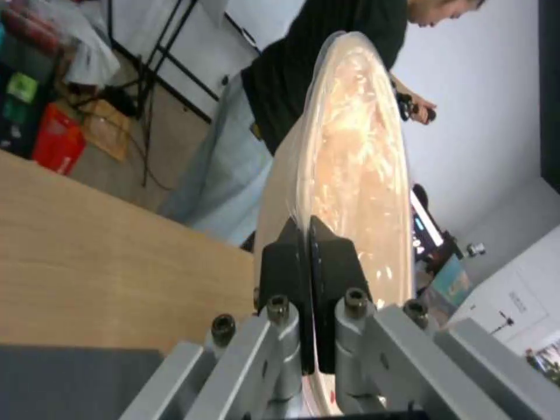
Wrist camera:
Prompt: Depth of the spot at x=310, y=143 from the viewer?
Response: 14.7 centimeters

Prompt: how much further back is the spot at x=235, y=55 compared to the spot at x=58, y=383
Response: 189.7 centimeters

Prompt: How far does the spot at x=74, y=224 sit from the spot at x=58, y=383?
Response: 19.5 centimeters

